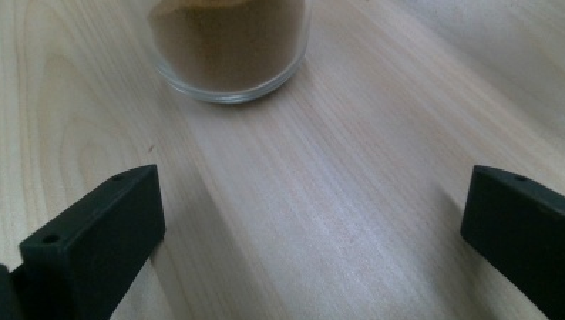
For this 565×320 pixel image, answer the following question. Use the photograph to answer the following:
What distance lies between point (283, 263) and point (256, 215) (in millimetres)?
23

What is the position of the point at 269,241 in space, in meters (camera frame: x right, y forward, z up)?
(-0.005, 0.128, -0.034)

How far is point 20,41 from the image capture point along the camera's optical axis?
17.9cm

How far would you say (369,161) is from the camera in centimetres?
14.4

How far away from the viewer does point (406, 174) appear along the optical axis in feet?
0.463

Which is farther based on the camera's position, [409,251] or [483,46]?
[483,46]

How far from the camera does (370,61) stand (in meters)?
0.171

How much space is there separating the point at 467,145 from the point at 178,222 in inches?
5.44

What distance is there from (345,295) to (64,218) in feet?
0.317

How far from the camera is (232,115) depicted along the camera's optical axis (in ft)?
0.511

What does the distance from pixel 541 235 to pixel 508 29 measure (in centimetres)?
16.1

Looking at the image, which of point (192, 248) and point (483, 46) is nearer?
point (192, 248)

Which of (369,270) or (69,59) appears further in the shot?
(69,59)

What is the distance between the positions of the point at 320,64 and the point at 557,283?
5.30 inches

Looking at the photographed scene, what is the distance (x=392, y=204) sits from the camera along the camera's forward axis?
13.5cm

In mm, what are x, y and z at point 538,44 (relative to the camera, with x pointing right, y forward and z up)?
(147, 175, 66)

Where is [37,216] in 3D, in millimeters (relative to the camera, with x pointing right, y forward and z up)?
(-107, 134, -25)

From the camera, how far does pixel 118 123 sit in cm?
15.5

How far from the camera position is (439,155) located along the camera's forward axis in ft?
0.477

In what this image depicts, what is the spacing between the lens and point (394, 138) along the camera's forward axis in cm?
14.9

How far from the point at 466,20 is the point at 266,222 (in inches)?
6.70
